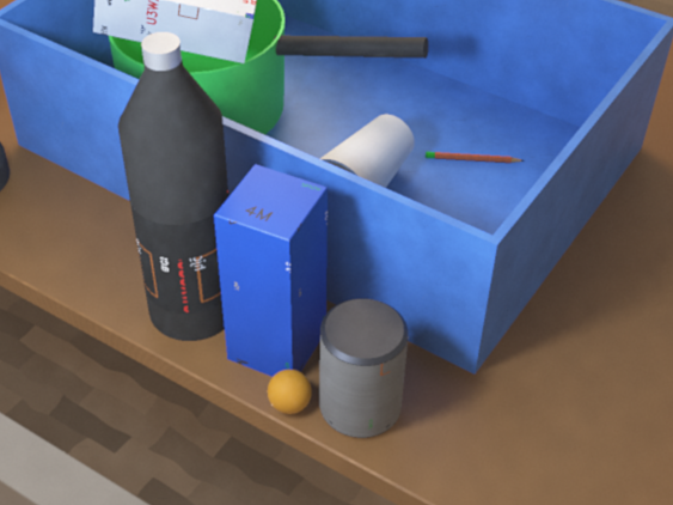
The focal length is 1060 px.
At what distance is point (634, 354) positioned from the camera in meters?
1.020

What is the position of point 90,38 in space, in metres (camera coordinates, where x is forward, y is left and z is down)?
(1.249, 0.291, -0.252)

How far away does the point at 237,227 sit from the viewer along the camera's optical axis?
0.872 m

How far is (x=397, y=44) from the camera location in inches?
44.60

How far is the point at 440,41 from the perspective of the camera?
129.9 centimetres

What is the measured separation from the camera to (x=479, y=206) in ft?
3.804

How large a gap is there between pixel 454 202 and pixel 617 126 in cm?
18.8

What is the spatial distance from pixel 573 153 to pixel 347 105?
38.0 cm

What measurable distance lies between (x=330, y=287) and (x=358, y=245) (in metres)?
0.080

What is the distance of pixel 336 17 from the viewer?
137.0cm

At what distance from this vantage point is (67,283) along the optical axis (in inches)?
42.30

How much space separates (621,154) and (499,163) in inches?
5.26

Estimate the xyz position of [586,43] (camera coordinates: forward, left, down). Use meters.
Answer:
(1.186, -0.275, -0.230)

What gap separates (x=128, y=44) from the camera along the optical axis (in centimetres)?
126.3
